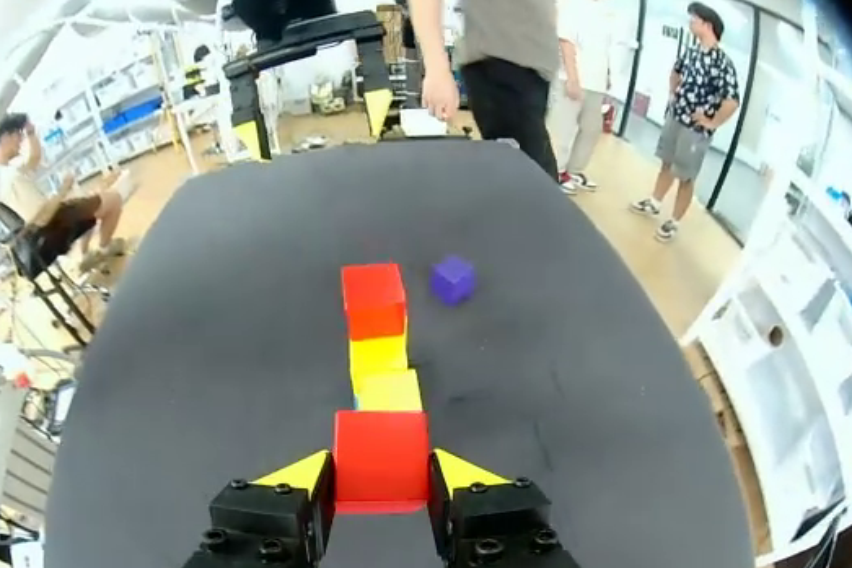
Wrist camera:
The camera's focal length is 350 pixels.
Edge to edge, how wide is the purple cube at x=453, y=280?
Answer: Approx. 45 mm
Measure how far the yellow cube at x=388, y=391 and the purple cube at x=453, y=280 are from each other.
Answer: Approx. 167 mm
Which object, the yellow cube at x=388, y=391 or the purple cube at x=453, y=280, has more distance to the camera?
Answer: The purple cube
will need to grip the red cube at x=373, y=292, how wide is it
Answer: Approx. 29 mm
